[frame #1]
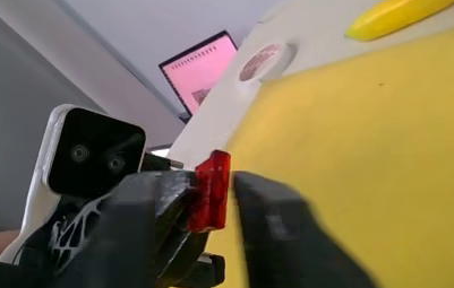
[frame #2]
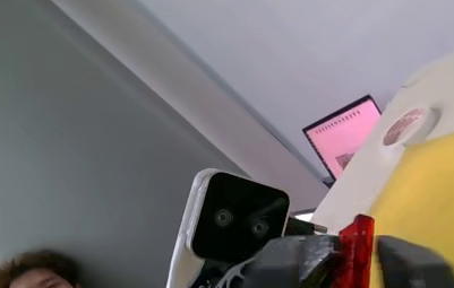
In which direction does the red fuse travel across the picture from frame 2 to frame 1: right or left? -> Left.
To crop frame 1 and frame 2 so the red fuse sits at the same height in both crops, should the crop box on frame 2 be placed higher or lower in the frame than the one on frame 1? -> Lower.
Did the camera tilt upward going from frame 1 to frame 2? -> Yes.
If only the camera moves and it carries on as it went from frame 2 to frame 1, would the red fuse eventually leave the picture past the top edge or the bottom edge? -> The top edge.
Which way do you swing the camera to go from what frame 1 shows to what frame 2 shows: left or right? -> Left.
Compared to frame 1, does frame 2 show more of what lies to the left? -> Yes.
